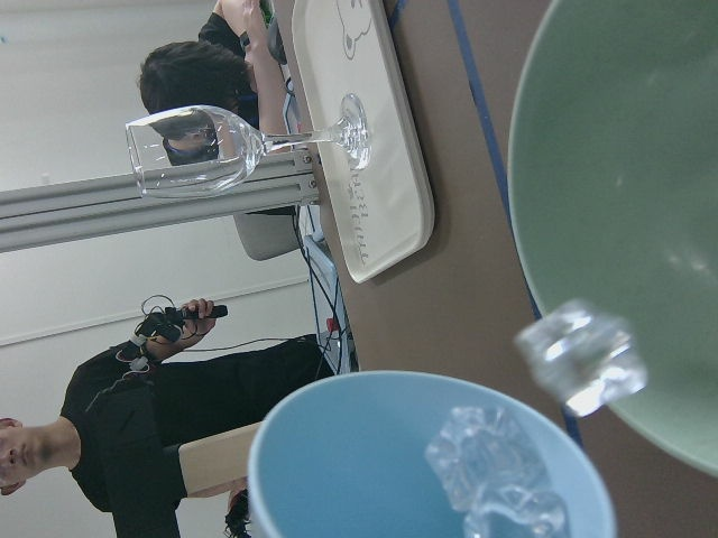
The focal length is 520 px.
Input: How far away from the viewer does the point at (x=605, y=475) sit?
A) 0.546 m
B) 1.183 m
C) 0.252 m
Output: C)
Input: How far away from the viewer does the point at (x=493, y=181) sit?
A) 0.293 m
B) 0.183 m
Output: A)
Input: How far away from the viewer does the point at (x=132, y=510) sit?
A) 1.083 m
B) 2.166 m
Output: A)
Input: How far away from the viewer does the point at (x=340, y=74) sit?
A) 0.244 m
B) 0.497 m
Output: B)
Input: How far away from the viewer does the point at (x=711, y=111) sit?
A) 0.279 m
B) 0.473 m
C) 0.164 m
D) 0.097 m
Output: C)
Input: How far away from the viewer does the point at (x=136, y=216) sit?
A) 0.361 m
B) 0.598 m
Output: B)
